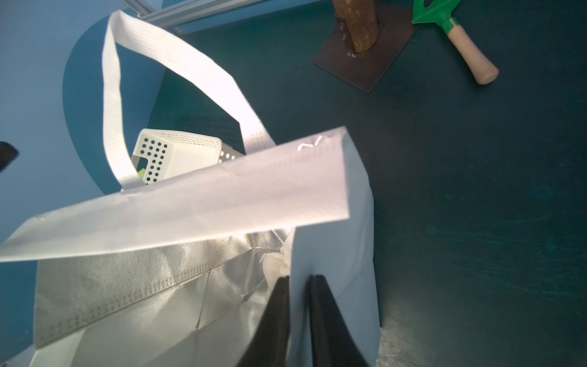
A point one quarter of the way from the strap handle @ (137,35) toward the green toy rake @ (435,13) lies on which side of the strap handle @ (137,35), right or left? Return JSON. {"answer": "right"}
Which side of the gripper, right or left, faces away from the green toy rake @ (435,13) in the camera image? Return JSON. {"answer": "left"}
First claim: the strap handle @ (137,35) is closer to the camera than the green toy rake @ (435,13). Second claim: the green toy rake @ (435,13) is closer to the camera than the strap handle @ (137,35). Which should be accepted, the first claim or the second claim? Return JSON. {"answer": "the first claim"}
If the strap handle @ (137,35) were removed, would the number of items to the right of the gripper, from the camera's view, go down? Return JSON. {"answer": "no"}
